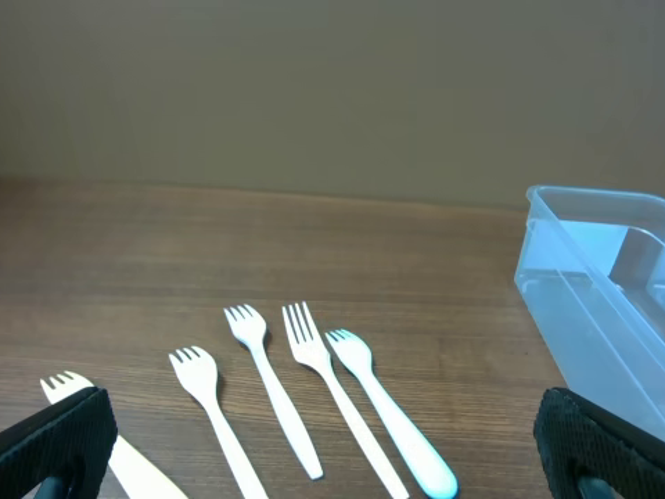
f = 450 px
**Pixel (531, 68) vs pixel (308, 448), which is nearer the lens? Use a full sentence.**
Between pixel (531, 68) and pixel (308, 448), the lens is nearest to pixel (308, 448).

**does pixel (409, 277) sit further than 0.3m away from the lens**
yes

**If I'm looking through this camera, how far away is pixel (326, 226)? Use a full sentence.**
In camera coordinates, pixel (326, 226) has a depth of 0.543m.

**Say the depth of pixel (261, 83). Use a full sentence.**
Seen from the camera, pixel (261, 83) lies at a depth of 0.561m.

